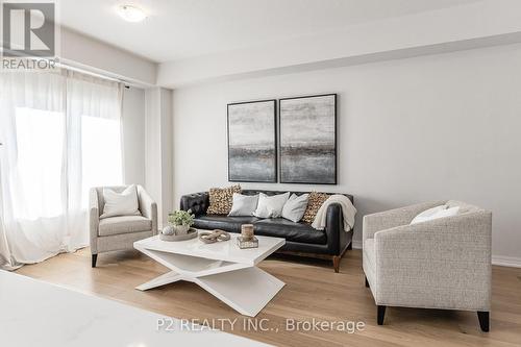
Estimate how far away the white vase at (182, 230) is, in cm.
286.3
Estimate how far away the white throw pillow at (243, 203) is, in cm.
403.9
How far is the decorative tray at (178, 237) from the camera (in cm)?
280.9
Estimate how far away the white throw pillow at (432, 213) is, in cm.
237.6
